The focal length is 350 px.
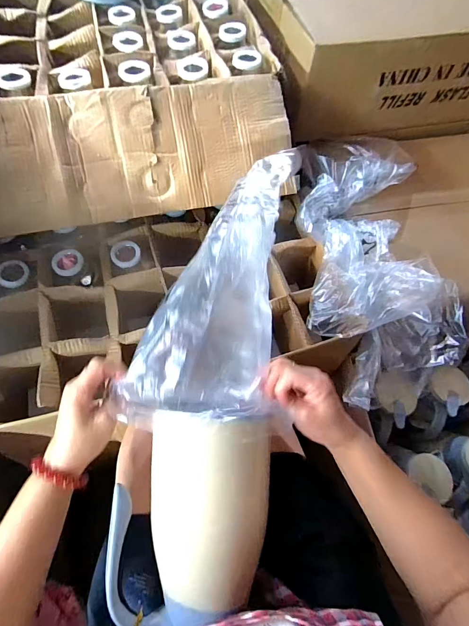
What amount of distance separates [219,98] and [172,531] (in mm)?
685

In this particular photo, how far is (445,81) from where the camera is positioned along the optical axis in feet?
2.71

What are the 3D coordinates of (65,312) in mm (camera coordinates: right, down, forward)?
(-382, -2, 770)

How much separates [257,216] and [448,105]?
0.81 meters

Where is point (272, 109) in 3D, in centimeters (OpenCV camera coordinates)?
(7.1, -38.0, 65.2)

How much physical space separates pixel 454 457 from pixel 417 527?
451mm

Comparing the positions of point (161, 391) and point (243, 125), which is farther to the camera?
point (243, 125)

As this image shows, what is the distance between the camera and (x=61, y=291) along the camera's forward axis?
2.046 ft

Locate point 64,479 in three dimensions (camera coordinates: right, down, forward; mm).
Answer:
(-167, 163, 335)

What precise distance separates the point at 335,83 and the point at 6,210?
0.73m

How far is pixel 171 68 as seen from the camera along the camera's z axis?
0.69 meters

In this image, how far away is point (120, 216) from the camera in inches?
24.60

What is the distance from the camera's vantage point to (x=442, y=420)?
0.77m

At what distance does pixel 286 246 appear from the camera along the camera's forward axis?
2.328 feet

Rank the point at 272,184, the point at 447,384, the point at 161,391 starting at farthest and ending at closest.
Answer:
the point at 447,384, the point at 272,184, the point at 161,391

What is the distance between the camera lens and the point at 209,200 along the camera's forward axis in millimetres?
648

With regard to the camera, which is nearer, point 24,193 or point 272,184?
point 272,184

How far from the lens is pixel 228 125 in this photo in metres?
0.65

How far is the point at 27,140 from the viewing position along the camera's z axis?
57.9cm

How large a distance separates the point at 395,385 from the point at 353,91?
0.65m

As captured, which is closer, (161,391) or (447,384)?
(161,391)

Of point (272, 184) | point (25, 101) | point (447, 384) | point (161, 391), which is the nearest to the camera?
point (161, 391)

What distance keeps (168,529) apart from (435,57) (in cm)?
100.2
